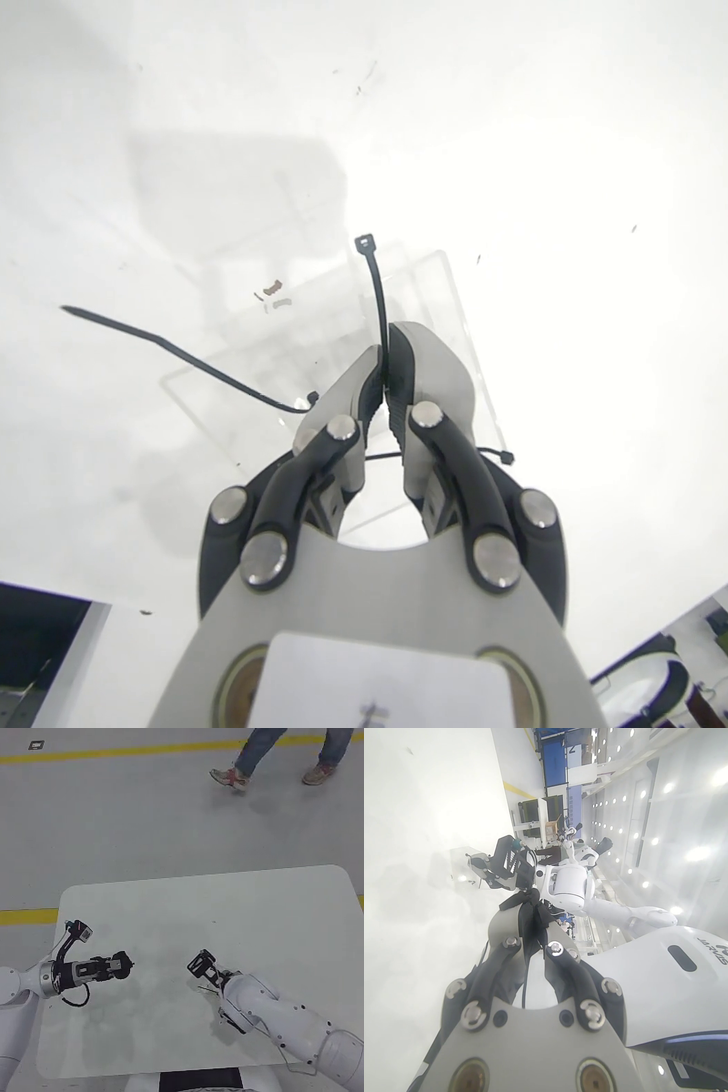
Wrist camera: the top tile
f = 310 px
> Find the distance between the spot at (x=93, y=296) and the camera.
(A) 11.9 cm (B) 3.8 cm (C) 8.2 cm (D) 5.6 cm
A
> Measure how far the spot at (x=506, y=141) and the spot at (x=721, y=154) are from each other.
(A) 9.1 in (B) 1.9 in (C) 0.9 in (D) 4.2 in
D
